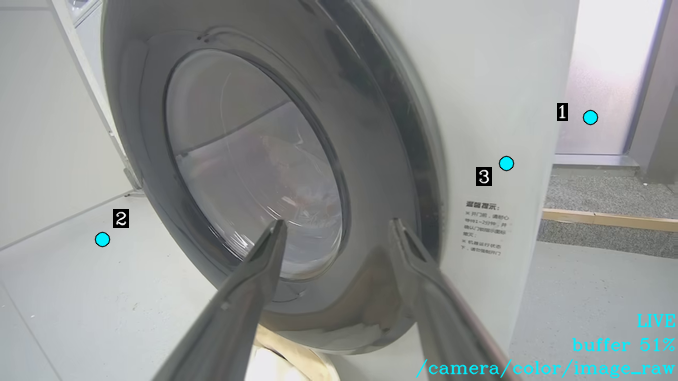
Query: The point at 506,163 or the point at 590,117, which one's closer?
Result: The point at 506,163.
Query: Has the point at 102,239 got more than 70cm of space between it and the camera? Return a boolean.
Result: True
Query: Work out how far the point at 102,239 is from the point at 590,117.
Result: 191.6cm.
